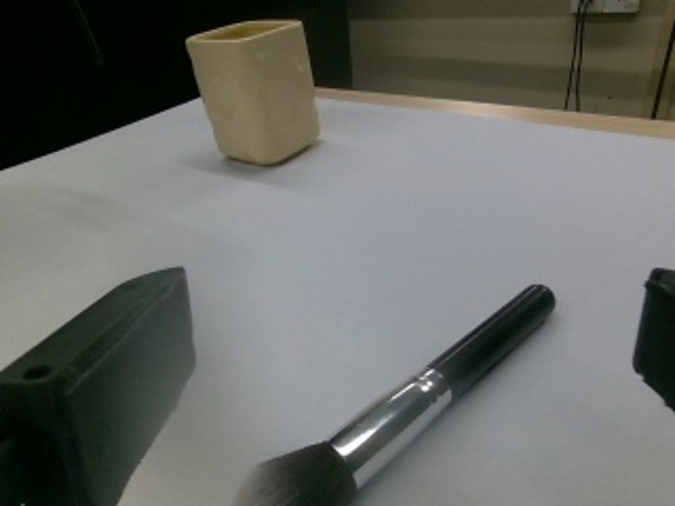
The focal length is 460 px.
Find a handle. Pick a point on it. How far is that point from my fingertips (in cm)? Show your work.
Where the fingertips would meet: pixel (406, 279), depth ≈ 11.2 cm
Handle: pixel (475, 353), depth ≈ 19.0 cm
Ahead = object depth - fingertip depth = 19.0 - 11.2 = 7.8 cm
Right of the fingertips ≈ 3.5 cm
Down from the fingertips ≈ 3.5 cm
Straight-line distance = √(ahead² + right² + down²) = √(7.8² + 3.5² + 3.5²) = 9.2 cm
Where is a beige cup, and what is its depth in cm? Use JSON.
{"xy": [247, 55], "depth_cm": 35.5}
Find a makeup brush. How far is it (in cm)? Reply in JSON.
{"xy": [317, 477], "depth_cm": 14.5}
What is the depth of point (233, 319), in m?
0.25
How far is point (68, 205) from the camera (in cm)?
39.6
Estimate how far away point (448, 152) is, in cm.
39.2
